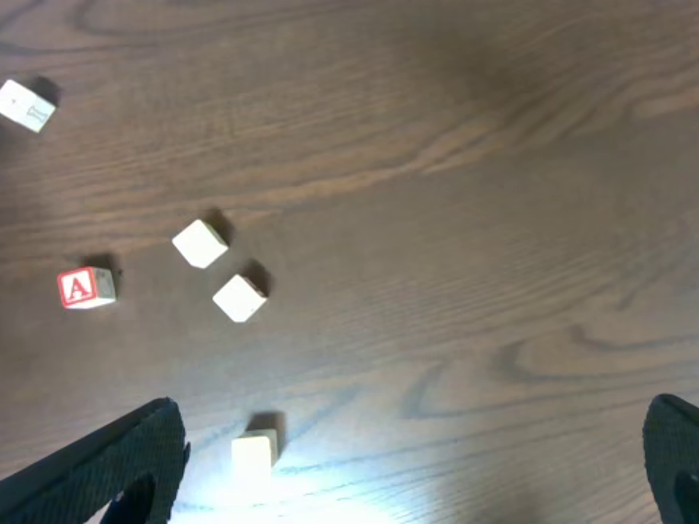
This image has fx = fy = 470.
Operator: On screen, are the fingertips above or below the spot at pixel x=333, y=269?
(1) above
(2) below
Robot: (2)
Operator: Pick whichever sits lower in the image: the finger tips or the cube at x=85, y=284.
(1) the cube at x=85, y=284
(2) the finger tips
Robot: (2)
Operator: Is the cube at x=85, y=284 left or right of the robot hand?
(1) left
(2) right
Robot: (1)
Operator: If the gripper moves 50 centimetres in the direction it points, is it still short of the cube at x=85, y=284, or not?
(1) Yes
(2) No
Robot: (2)
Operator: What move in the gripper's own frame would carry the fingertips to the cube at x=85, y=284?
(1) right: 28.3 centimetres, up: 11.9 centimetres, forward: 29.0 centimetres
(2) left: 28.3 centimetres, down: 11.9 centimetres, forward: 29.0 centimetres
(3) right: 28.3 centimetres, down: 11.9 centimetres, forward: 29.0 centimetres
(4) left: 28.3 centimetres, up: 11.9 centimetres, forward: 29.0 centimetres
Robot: (2)
